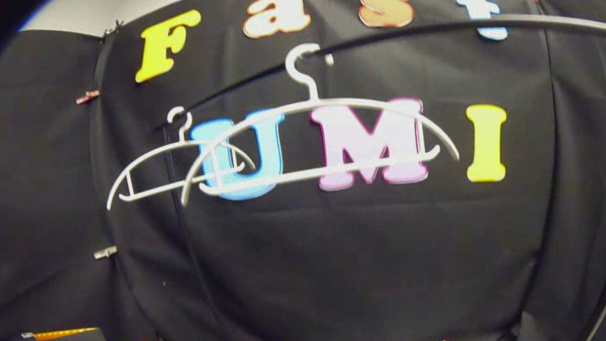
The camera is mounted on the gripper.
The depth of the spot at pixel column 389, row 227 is 0.852 metres.
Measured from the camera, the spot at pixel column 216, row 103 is 0.887 metres away.
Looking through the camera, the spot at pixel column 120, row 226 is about 0.930 metres away.
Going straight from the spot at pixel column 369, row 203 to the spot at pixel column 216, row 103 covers 0.625 metres.
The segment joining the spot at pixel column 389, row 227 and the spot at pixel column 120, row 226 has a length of 1.017 metres.
